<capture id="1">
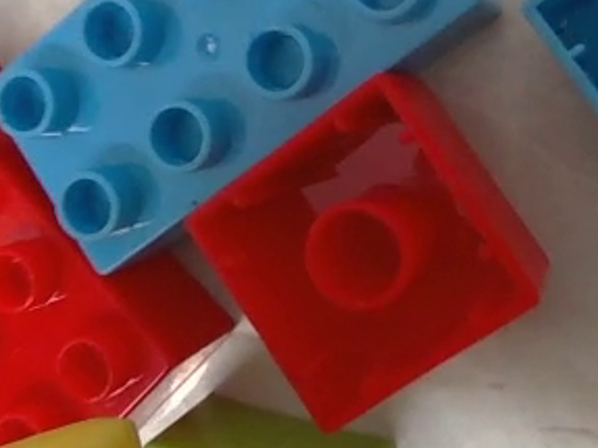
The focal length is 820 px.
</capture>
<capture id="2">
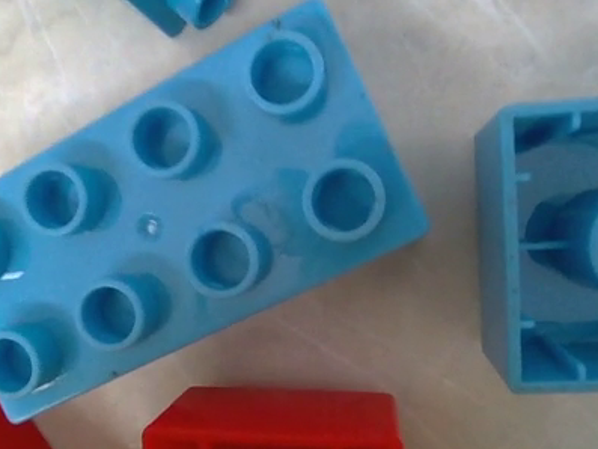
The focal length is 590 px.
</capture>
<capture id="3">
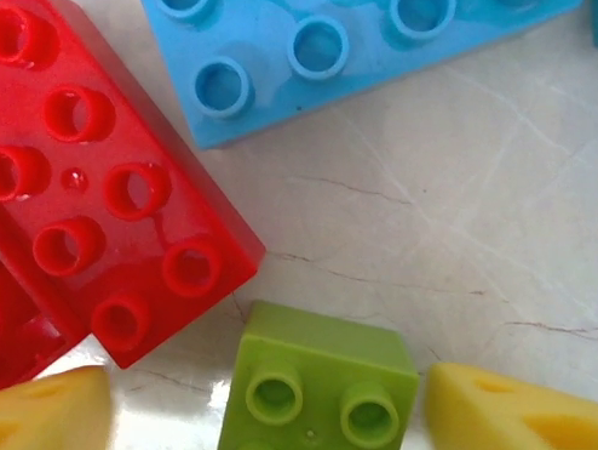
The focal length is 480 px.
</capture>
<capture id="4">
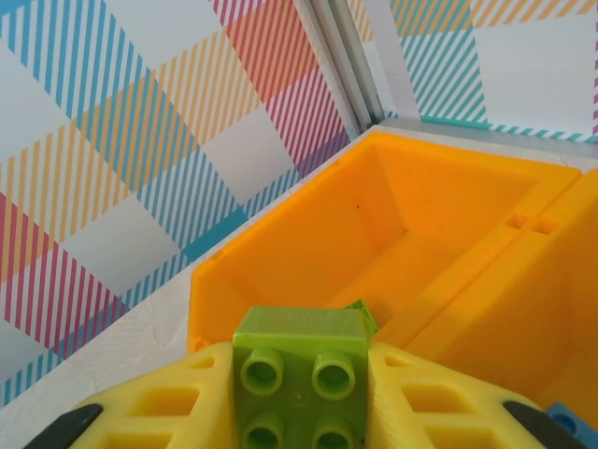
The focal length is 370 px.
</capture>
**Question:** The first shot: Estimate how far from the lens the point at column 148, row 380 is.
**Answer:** Roughly 117 millimetres.

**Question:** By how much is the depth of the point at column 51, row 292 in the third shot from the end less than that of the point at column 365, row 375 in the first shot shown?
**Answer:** 25 millimetres.

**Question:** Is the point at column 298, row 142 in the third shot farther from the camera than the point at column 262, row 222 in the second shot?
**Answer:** Yep.

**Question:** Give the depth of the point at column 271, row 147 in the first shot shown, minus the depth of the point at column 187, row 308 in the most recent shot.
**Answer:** -214 millimetres.

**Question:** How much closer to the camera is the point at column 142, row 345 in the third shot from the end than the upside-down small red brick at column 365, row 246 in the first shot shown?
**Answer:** 26 millimetres.

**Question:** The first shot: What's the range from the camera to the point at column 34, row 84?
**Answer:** Roughly 114 millimetres.

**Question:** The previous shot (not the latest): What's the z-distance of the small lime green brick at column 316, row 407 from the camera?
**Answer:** Roughly 84 millimetres.

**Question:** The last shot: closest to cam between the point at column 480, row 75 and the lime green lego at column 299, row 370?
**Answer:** The lime green lego at column 299, row 370.

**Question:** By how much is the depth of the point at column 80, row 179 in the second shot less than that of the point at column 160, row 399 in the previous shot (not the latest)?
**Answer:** 35 millimetres.

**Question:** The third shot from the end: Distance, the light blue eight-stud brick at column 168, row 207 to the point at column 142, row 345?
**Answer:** Roughly 18 millimetres.

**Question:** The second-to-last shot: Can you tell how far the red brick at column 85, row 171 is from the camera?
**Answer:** Roughly 79 millimetres.

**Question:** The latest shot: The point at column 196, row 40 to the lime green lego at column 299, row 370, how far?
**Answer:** Roughly 368 millimetres.

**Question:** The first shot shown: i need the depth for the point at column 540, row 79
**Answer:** Roughly 108 millimetres.

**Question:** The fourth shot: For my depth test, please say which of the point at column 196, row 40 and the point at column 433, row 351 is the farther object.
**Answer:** The point at column 196, row 40.

